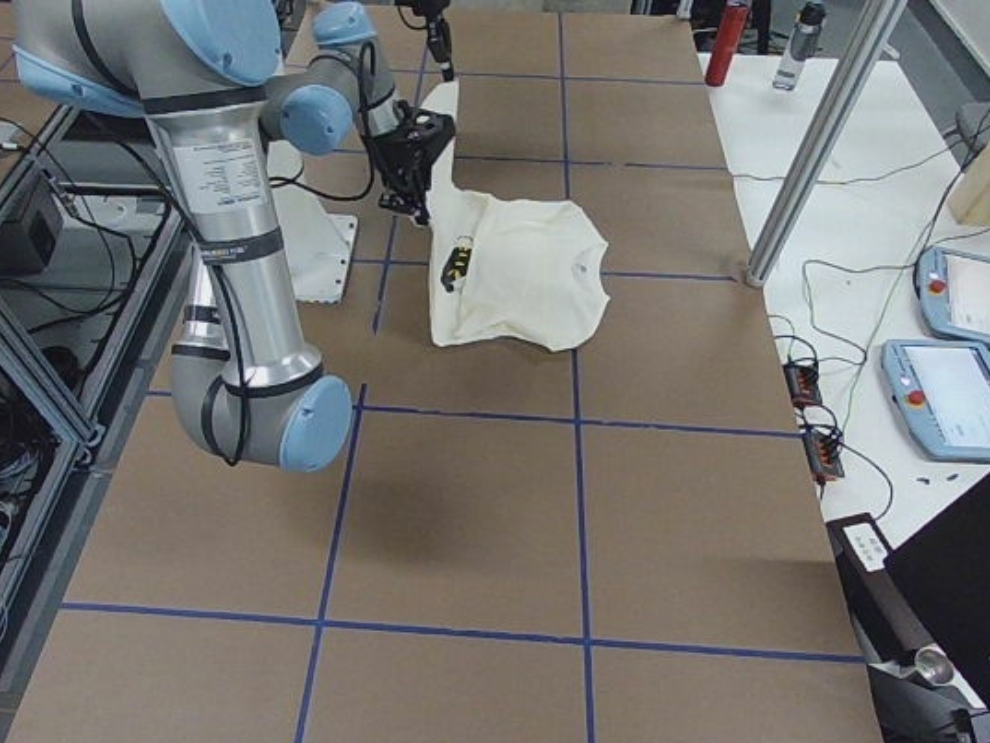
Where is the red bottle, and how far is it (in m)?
(729, 34), 1.973 m
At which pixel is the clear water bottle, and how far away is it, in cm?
(802, 39), 197.0 cm
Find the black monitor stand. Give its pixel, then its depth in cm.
(948, 620), 92.5 cm
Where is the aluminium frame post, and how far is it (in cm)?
(823, 152), 116.4 cm
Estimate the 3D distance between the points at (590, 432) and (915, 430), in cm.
65.7
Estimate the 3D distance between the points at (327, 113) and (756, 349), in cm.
95.1
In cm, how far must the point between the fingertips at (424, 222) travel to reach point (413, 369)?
30.0
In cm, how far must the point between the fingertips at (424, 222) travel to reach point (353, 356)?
32.7
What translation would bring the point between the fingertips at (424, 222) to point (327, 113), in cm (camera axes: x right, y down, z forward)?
-10.2, -2.9, -31.5
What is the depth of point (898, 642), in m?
1.055
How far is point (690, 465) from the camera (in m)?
1.187
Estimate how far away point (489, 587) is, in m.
1.057
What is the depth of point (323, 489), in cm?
115.3
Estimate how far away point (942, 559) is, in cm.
91.1
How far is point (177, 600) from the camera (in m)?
1.044
